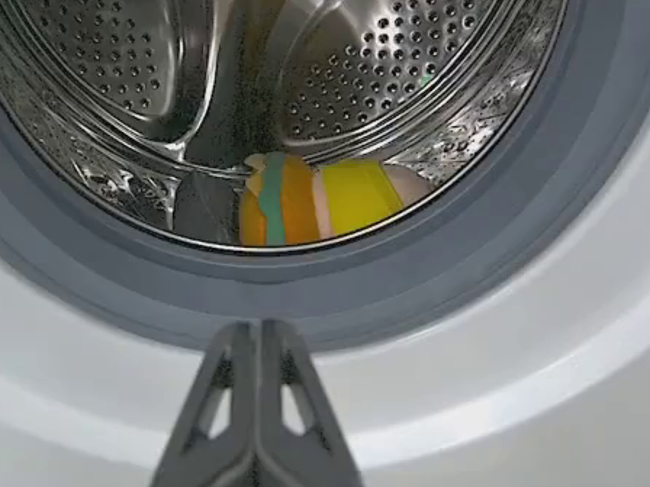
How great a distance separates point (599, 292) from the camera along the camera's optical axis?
386 millimetres

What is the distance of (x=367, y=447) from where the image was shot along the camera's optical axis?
1.394ft

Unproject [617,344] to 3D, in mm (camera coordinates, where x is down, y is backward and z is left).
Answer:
(55, -393, -157)

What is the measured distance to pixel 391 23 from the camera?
693 millimetres

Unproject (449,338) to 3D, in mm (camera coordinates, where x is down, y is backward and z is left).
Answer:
(53, -399, -67)

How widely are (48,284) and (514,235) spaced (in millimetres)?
237

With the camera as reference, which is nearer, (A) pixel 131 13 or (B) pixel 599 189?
(B) pixel 599 189

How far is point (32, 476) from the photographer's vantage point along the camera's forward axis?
1.333 feet

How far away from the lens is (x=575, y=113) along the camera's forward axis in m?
0.343

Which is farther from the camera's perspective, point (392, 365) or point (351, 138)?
point (351, 138)

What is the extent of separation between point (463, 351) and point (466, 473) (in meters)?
0.085

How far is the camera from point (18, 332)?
1.223 feet

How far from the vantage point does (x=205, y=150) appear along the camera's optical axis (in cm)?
72.9

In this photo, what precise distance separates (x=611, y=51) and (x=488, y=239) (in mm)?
102

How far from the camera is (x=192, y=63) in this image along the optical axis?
69.1 centimetres

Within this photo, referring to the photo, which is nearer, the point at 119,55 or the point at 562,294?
the point at 562,294

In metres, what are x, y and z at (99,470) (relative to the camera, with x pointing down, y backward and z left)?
(0.136, -0.408, 0.136)

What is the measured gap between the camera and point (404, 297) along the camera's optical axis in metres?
0.379

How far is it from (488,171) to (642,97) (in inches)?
3.47

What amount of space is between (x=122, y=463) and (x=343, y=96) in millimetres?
440

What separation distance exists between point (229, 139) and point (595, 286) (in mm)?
440
